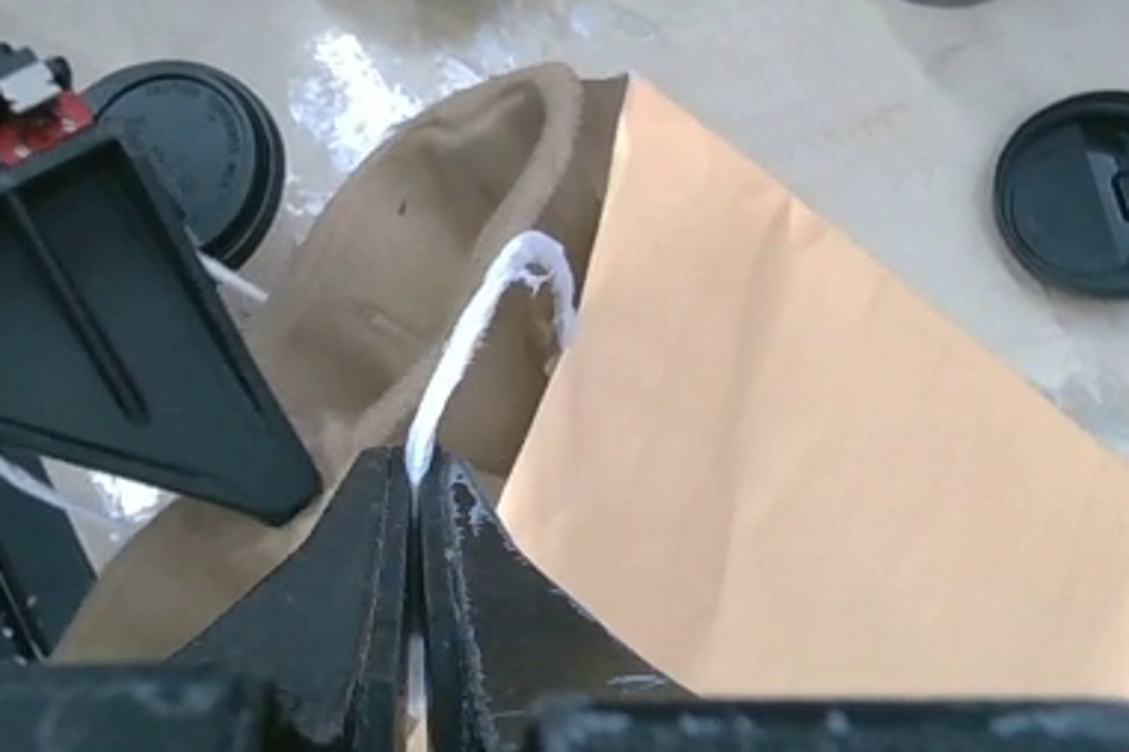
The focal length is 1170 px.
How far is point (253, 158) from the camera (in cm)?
40.7
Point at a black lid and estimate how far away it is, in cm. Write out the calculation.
Position in the image: (1112, 190)
Edges: (1117, 93), (1117, 297)
Apparent size = 297 − 93 = 204 px
Physical size ≈ 8.7 cm
Depth = focal length × physical size ÷ apparent size = 1170 × 8.7 ÷ 204 = 49.9 cm
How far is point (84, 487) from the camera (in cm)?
50.2
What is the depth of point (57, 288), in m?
0.210
